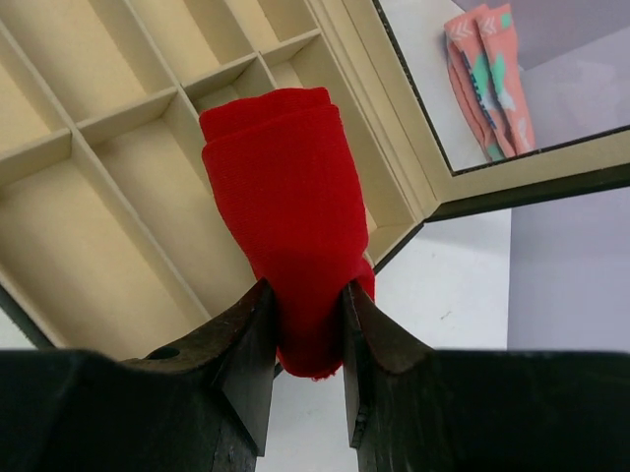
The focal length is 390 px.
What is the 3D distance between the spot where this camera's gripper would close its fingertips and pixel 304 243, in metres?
0.039

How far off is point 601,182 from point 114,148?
0.289m

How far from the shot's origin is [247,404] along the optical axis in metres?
0.085

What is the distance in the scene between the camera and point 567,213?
1.558 feet

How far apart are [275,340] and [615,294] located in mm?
448

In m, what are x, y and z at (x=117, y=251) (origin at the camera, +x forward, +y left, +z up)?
(0.226, 0.121, -0.010)

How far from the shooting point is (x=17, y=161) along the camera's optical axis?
0.177 metres

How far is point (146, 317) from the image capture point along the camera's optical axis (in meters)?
0.232

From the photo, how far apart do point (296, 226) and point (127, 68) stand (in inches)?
7.60

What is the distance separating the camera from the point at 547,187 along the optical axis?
0.252 meters

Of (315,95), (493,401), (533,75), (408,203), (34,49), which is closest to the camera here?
(493,401)

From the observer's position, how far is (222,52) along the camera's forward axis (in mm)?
262

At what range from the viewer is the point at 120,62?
23.3 cm

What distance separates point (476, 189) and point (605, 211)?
0.855ft

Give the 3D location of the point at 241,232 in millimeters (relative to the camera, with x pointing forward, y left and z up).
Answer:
(118, 25, 0)

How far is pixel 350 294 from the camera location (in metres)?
0.117

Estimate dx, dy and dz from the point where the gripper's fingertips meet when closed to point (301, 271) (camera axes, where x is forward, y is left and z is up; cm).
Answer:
(-3.2, 0.1, 0.7)

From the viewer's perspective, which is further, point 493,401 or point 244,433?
point 244,433

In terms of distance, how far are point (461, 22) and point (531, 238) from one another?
28.1 cm

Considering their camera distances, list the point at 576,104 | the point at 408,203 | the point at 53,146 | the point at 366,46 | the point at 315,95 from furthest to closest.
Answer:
the point at 576,104, the point at 408,203, the point at 366,46, the point at 53,146, the point at 315,95

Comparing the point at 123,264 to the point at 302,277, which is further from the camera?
the point at 123,264

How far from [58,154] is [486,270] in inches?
16.55

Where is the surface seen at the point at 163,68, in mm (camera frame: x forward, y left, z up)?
(212, 88, 91)

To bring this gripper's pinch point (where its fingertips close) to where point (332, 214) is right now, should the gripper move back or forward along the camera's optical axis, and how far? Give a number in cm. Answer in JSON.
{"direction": "back", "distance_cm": 3.5}

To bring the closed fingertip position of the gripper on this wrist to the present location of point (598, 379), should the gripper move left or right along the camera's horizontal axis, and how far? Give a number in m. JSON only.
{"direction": "right", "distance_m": 0.029}

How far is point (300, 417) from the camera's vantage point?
0.292 metres

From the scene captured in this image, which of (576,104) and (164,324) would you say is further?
(576,104)
